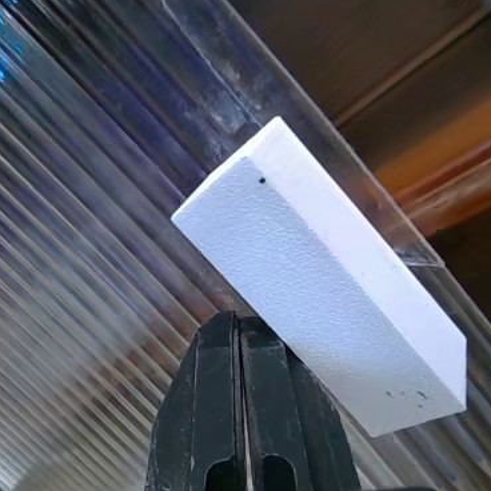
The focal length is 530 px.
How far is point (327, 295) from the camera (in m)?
0.09
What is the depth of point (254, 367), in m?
0.09
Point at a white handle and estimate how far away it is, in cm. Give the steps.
Position in the image: (322, 276)
Edges: (221, 164), (444, 415)
Size in pixels = sqrt((444 - 221)^2 + (415 - 164)^2) = 336 px
Real size: about 5.7 cm
Distance from the camera = focal length * real size / size in pixels = 530 * 5.7 / 336 = 9.0 cm
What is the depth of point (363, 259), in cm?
8.6
